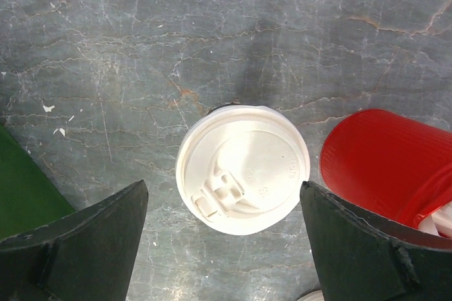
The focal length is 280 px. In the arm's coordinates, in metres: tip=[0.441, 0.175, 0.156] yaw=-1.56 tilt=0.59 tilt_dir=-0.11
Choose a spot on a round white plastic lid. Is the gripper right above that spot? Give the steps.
Round white plastic lid: at (244, 157)
Spot straight below the gripper: (220, 168)
Offset right in the image ≈ 0.015 m
Offset up in the image ≈ 0.008 m
Image right, in the arm's axes = (cos(yaw), sin(yaw)) = (cos(-1.56), sin(-1.56)) = (0.011, -1.000)
Image up, in the arm's axes = (-sin(yaw), cos(yaw)) = (1.000, 0.011)
Move = offset right × image right + offset up × image up = 0.015 × (0.011, -1.000) + 0.008 × (1.000, 0.011) = (0.008, -0.015) m
New position = tip + move = (0.441, 0.175) + (0.008, -0.015) = (0.449, 0.160) m
Distance to move = √(0.008² + (-0.015)²) = 0.017 m
Lined up (within 0.02 m)? 0.017 < 0.02, so yes
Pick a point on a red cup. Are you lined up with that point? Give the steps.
Red cup: at (401, 165)
Spot straight below the gripper: (220, 168)
Offset right in the image ≈ 0.129 m
Offset up in the image ≈ -0.003 m
Image right, in the arm's axes = (cos(yaw), sin(yaw)) = (cos(-1.56), sin(-1.56)) = (0.011, -1.000)
Image up, in the arm's axes = (-sin(yaw), cos(yaw)) = (1.000, 0.011)
Move = offset right × image right + offset up × image up = 0.129 × (0.011, -1.000) + (-0.003) × (1.000, 0.011) = (-0.002, -0.129) m
New position = tip + move = (0.441, 0.175) + (-0.002, -0.129) = (0.439, 0.046) m
Distance to move = √((-0.002)² + (-0.129)²) = 0.129 m
Lined up (within 0.02 m)? 0.129 ≥ 0.02, so no
